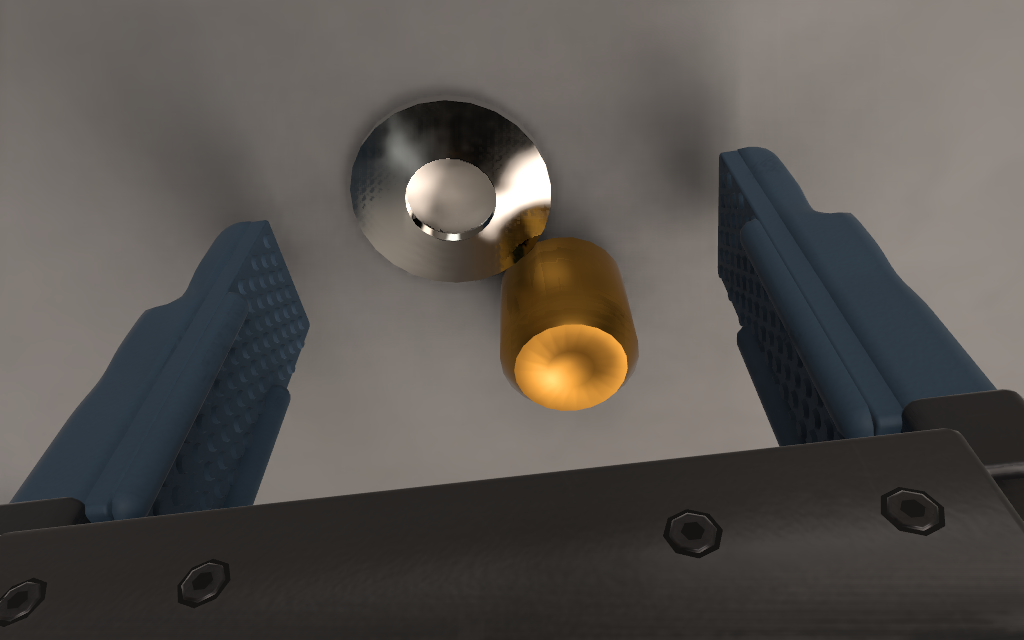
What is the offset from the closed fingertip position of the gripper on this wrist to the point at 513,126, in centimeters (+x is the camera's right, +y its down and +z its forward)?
(0.3, -2.4, -0.4)

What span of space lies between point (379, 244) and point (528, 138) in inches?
1.66

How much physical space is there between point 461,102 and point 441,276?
42mm

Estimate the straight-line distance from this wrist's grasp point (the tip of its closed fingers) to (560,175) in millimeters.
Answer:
22

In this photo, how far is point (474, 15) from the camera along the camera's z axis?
138 mm

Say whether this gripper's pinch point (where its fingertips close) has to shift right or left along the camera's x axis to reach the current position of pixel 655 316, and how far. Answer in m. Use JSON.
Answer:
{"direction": "right", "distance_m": 0.039}

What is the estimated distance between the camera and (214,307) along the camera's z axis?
0.403 ft

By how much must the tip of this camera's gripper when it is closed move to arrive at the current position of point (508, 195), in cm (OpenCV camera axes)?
(0.2, -1.1, 0.4)

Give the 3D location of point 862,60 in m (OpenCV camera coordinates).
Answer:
(0.070, -0.052, 0.144)

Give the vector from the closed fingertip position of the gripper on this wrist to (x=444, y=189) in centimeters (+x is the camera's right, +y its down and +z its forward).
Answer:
(-1.2, -1.3, 0.7)

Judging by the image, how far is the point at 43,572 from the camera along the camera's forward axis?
0.224ft

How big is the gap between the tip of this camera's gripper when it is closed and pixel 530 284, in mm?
11

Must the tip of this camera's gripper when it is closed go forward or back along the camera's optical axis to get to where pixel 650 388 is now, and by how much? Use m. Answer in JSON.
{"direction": "forward", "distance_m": 0.043}

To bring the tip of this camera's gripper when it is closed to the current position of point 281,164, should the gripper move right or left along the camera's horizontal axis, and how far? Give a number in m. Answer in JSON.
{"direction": "left", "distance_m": 0.047}

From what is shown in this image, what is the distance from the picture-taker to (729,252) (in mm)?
142

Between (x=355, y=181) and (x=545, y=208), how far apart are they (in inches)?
1.64

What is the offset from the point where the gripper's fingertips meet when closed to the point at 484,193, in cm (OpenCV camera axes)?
(-0.3, -1.2, 0.7)

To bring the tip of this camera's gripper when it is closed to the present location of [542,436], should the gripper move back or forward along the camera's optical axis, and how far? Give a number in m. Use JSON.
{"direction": "forward", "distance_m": 0.054}

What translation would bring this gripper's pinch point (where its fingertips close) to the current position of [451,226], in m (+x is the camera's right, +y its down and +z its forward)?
(-0.011, -0.005, 0.012)

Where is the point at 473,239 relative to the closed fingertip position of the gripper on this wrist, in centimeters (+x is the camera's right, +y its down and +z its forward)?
(-0.6, -0.2, 1.1)
